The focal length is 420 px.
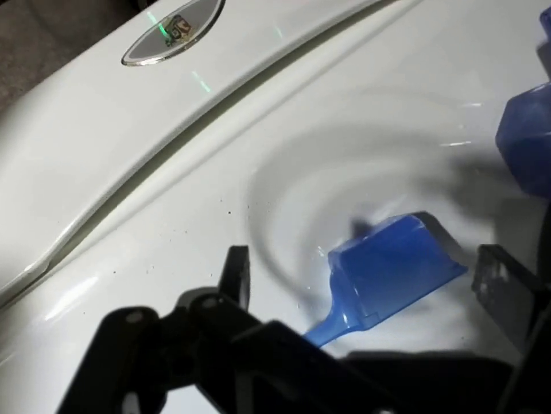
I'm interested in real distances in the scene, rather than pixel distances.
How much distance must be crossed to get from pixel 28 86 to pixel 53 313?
3.580ft

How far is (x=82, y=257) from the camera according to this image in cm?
27.9

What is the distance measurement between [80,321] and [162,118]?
14.7 centimetres

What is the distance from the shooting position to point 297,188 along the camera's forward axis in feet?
0.958

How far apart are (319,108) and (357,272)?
4.58 inches

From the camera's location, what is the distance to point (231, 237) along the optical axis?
11.29 inches

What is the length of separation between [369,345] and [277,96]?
0.195 metres

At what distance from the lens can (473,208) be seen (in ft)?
1.026

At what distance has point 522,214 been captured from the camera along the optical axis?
317 mm

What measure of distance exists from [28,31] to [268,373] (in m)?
1.360

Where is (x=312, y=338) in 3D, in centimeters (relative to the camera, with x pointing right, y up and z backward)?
(2.5, -8.7, -27.8)

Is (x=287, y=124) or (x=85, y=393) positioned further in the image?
(x=287, y=124)

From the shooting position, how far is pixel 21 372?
10.78 inches

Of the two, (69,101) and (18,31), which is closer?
(69,101)

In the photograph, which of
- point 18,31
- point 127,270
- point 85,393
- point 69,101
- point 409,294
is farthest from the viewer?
point 18,31

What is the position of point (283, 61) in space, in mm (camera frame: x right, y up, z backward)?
(6, 111, -322)

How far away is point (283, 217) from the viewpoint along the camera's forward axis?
0.292 metres

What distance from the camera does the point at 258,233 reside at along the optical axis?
29.0cm

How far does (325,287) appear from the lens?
11.82 inches

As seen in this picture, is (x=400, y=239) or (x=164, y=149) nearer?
(x=400, y=239)

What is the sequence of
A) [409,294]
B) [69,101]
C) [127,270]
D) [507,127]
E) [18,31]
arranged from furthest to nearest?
[18,31] > [69,101] > [507,127] > [127,270] > [409,294]

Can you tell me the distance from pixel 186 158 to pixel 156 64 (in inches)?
2.99

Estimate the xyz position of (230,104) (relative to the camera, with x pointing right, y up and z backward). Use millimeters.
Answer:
(-34, 77, -319)
